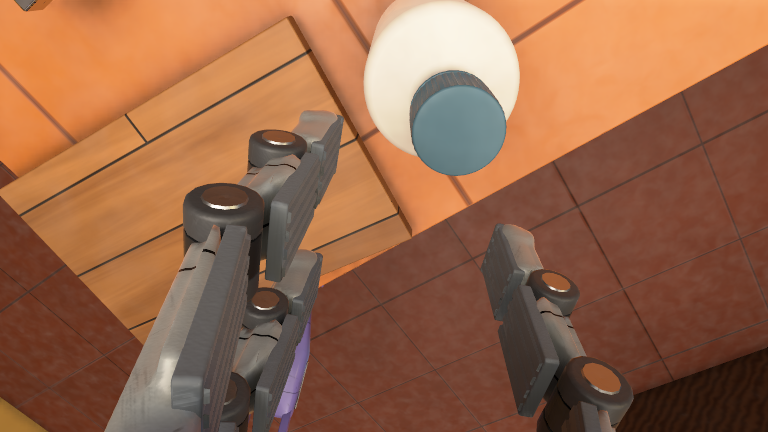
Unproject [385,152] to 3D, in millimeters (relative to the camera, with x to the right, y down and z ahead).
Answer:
(1, -58, 428)

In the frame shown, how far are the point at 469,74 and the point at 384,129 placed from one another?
2.75 inches

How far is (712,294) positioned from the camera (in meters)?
1.53

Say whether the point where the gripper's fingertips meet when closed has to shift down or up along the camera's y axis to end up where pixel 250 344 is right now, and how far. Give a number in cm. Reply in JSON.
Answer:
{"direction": "down", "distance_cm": 2.2}

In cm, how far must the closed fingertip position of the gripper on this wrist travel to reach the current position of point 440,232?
135.1

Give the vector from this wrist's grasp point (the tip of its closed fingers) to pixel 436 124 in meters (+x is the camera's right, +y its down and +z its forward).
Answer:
(0.013, -0.050, 0.033)

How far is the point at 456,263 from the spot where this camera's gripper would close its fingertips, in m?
1.42

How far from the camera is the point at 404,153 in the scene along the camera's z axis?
427 mm

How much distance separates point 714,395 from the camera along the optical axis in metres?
1.60

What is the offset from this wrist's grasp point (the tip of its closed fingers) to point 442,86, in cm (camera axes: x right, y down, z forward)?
(1.5, -6.4, 2.9)

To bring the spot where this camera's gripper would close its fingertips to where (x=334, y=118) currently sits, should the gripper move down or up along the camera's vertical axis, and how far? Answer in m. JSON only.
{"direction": "up", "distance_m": 0.044}

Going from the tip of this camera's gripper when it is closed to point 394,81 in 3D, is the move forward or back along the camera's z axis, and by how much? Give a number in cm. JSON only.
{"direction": "forward", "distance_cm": 8.3}

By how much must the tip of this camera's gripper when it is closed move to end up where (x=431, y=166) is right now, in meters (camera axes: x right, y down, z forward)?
(0.012, -0.035, 0.041)

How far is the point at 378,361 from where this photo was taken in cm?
177.1

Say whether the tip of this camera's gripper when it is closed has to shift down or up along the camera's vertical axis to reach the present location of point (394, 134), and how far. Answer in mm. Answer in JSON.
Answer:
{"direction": "up", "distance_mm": 59}

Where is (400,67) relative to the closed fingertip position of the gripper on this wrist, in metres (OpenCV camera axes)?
(0.000, -0.088, 0.080)

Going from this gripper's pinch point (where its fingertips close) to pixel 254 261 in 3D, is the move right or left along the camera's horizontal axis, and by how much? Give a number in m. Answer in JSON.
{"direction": "left", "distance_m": 0.034}

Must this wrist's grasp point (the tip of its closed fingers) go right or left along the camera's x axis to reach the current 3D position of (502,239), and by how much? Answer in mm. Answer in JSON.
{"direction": "right", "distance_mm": 32}

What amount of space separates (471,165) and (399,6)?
14.6cm

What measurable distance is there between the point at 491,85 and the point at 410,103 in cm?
4.1
